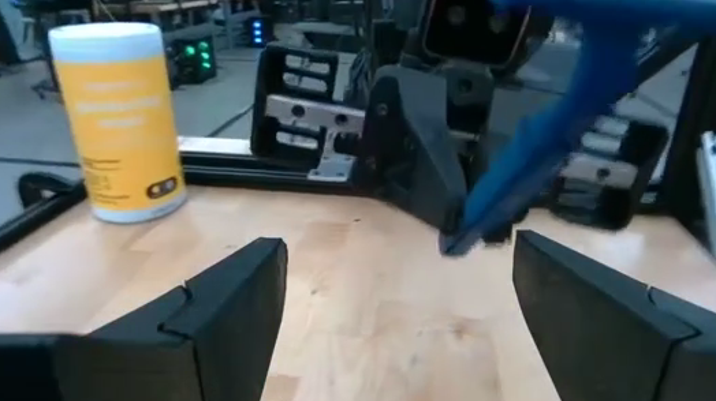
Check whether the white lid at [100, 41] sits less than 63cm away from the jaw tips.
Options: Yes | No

Yes

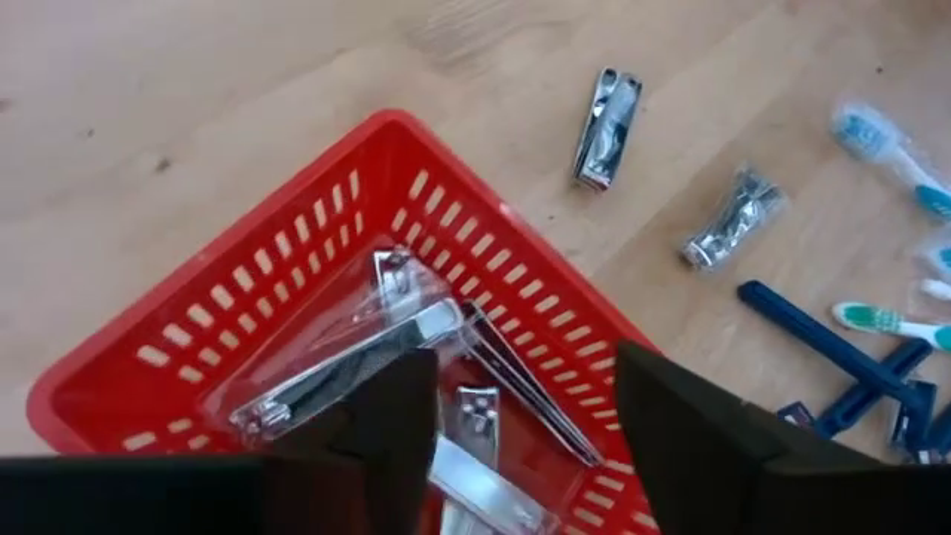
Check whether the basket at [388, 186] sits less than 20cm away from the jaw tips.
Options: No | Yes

Yes

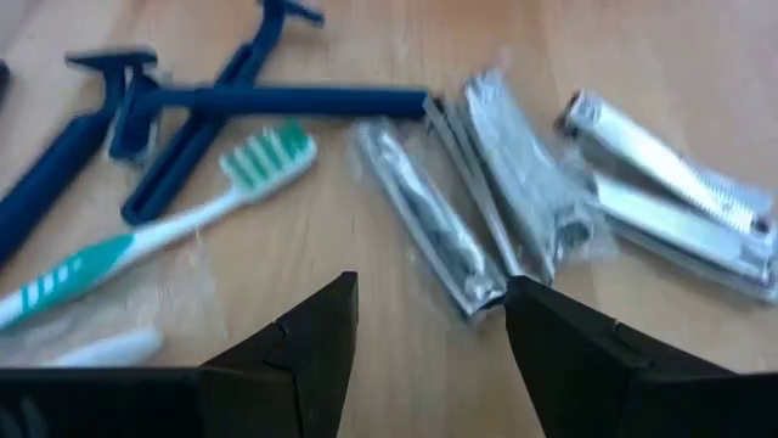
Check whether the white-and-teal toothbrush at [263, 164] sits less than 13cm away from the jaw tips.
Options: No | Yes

Yes

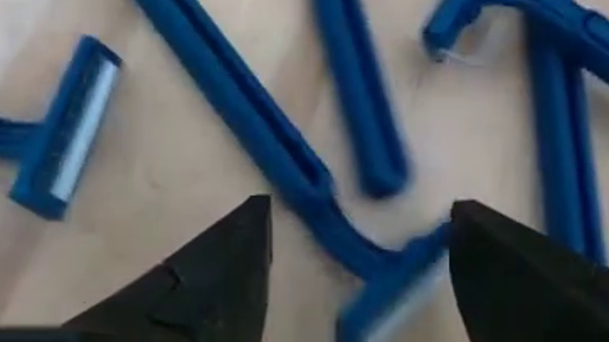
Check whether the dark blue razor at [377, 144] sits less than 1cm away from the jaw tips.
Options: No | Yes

No

